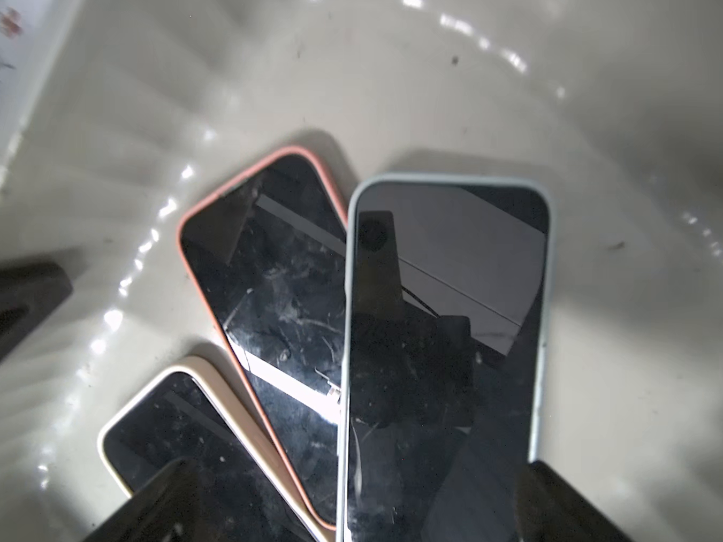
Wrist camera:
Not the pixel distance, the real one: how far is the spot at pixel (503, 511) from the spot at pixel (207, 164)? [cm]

Roughly 17.7 centimetres.

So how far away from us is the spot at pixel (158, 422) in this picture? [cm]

The spot at pixel (158, 422) sits about 17.1 centimetres away.

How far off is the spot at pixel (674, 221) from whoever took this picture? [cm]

12.7 centimetres or so.

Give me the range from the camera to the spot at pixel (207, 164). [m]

It's roughly 0.156 metres from the lens.

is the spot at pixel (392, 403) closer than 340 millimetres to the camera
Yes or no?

Yes

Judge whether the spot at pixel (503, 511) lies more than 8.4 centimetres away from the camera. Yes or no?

Yes

